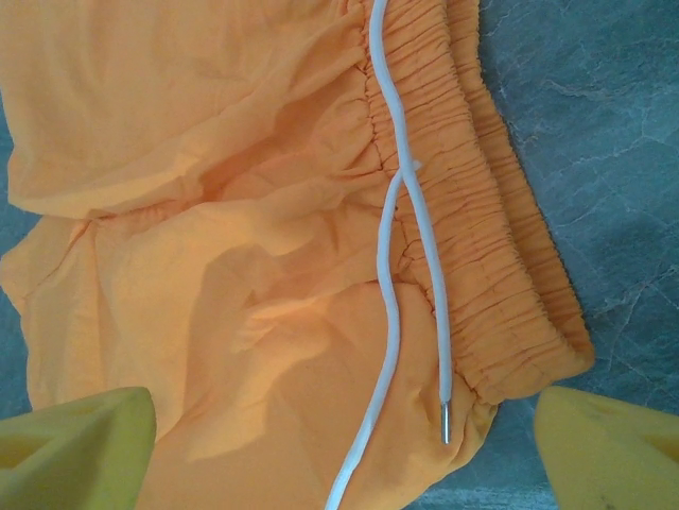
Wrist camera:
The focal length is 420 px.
I'd like the distance from the camera to the white drawstring seen at column 392, row 308. I need it in mm. 169 millimeters
For my depth test, please say which of the spot at column 258, row 185 and the gathered waistband seen at column 509, row 267 is the farther object. The spot at column 258, row 185
Give me the range from the camera to the spot at column 408, row 124. I need it in mm. 166 millimeters
What's the depth of the spot at column 226, row 60 in this frame? I need it in mm. 254 millimeters
Please tell me the depth of the spot at column 52, row 325 as seen from the camera. I need it in mm. 363 millimeters
How far off is the spot at column 449, row 296 from whoever took this picture? I need it in mm. 155 millimeters
